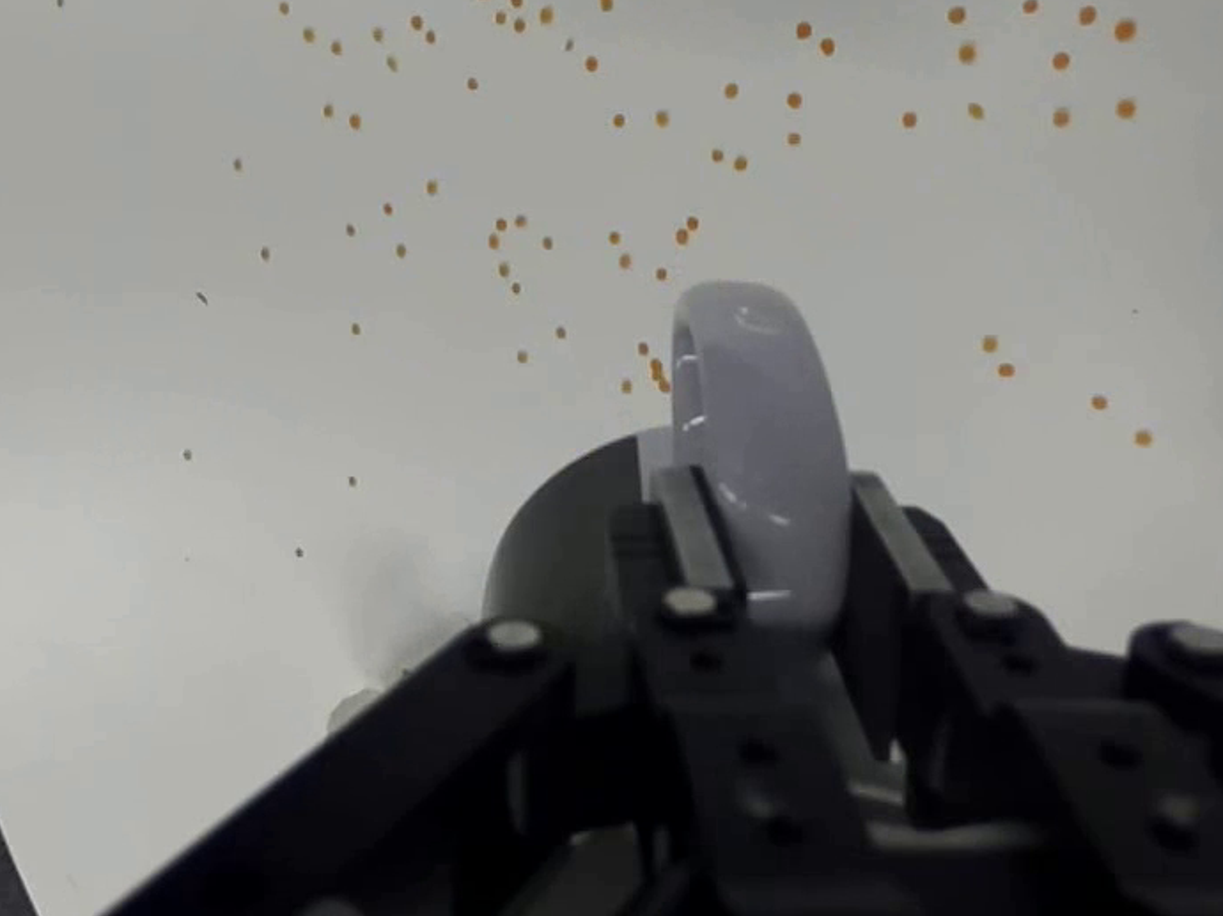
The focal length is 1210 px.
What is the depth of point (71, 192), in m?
0.554
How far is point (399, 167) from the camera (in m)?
0.452
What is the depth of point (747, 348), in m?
0.164
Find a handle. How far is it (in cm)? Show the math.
Pixel: (766, 424)
Edge pixels: (669, 456), (846, 456)
Size in pixels = 846 − 669 = 177 px
Physical size ≈ 2.4 cm
Depth = focal length × physical size / size in pixels = 1210 × 2.4 / 177 = 16.4 cm
